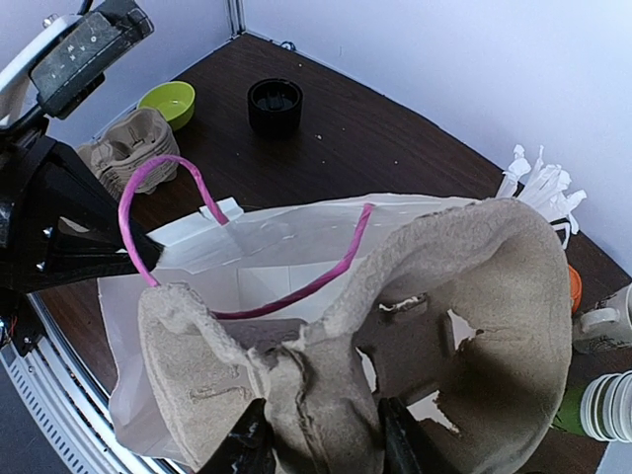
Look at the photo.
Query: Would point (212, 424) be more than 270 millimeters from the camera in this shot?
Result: No
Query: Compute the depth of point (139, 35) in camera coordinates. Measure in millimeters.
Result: 96 millimeters
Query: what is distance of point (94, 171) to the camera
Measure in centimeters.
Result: 39.6 centimeters
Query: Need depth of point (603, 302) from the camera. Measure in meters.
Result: 0.367 meters
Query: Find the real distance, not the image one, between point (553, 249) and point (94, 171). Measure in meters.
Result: 0.510 meters
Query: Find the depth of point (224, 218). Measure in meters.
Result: 0.165 meters
